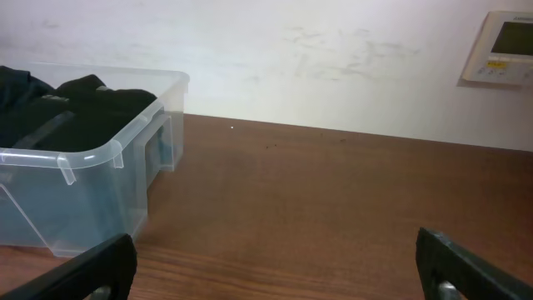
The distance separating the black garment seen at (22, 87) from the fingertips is 416 mm.
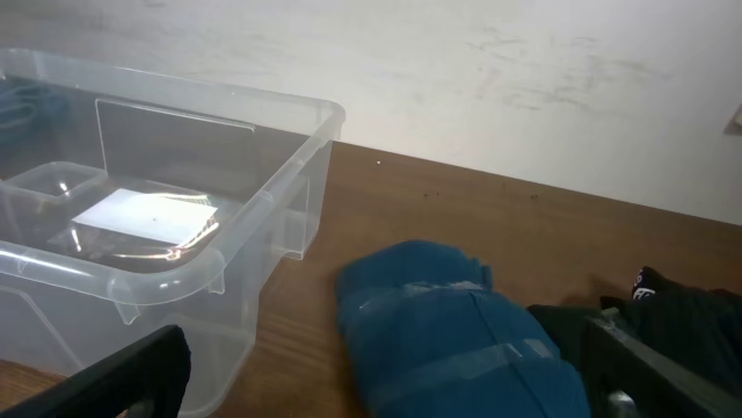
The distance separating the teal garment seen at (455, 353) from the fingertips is 150 mm.
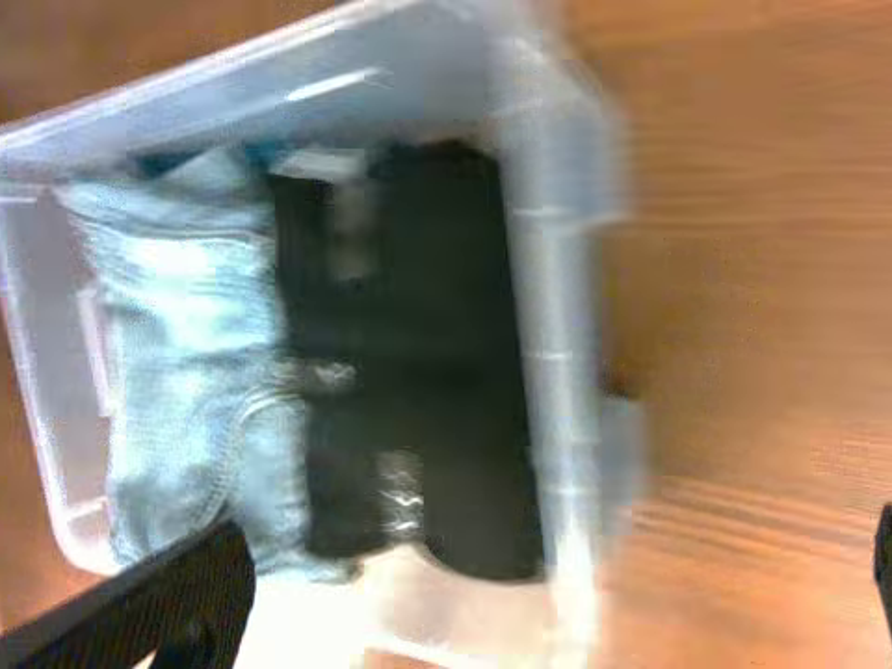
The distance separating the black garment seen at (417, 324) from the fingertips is 167 mm.
